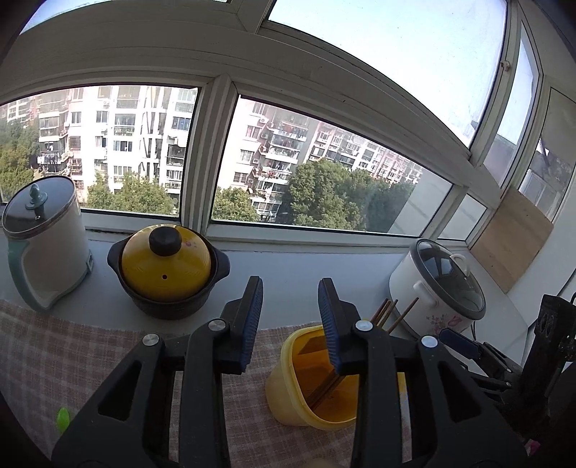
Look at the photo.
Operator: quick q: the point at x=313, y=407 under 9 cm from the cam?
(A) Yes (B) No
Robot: (B) No
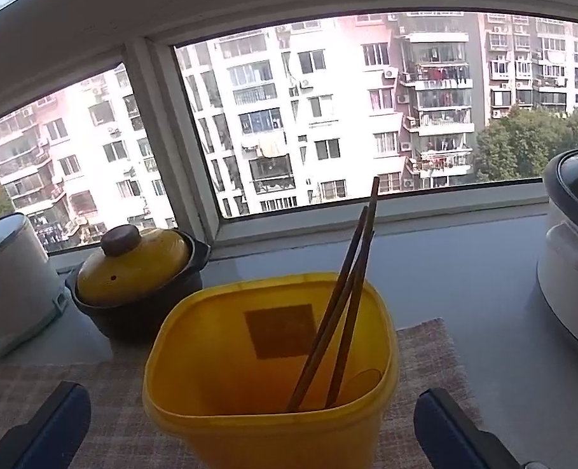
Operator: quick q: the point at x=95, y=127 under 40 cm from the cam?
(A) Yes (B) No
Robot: (B) No
